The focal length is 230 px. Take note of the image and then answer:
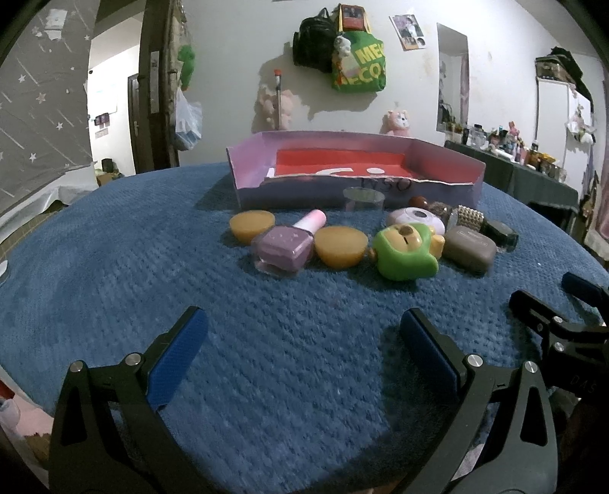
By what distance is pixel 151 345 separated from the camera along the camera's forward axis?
7.2 cm

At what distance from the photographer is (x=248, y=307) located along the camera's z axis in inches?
4.98

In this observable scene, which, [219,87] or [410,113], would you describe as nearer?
[219,87]

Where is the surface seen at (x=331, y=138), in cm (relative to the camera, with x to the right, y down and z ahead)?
(5.5, -19.6, 41.1)

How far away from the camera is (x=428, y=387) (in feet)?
0.261

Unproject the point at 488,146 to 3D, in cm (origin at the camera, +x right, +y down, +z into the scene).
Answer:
(128.7, -66.2, 113.7)

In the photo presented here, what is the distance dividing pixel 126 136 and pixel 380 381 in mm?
4917

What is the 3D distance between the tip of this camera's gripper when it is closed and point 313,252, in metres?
0.044

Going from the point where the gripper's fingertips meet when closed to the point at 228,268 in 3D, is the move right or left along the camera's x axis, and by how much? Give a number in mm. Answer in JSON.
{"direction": "left", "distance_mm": 51}

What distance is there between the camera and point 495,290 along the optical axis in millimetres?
127

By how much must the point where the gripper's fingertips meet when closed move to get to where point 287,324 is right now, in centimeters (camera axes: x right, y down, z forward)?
(-0.7, 0.8, -1.4)

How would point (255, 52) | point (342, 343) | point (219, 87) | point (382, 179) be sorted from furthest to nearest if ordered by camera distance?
1. point (219, 87)
2. point (255, 52)
3. point (382, 179)
4. point (342, 343)

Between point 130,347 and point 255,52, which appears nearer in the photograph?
point 130,347

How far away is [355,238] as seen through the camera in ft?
0.522

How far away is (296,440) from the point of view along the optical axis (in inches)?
2.53

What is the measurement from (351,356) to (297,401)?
3.3cm

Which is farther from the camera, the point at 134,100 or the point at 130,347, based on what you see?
the point at 134,100

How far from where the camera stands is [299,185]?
0.225 meters

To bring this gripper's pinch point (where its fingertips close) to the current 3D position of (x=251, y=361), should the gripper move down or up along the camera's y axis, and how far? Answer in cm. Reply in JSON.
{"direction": "down", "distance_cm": 2.0}

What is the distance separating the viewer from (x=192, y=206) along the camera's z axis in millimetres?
262

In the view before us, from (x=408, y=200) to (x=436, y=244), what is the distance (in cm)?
12.6

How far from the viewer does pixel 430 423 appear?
0.209 ft

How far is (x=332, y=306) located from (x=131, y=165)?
185.70 inches

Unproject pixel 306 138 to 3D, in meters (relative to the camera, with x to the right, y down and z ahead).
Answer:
(0.008, -0.195, 0.410)

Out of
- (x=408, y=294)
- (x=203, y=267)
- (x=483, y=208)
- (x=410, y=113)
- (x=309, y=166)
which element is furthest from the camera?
(x=410, y=113)

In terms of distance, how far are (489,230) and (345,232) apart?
0.542 ft

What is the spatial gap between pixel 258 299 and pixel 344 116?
1.432 metres
